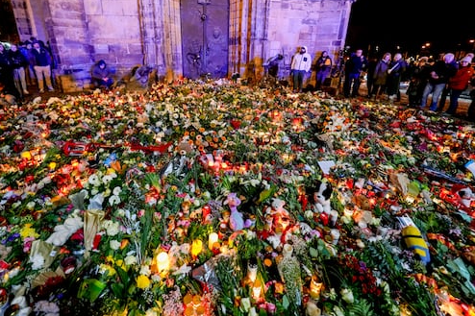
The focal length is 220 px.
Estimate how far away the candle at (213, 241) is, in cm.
268.3
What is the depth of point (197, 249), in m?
2.619
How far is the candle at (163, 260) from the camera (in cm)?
239.8
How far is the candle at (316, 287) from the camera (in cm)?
219.7
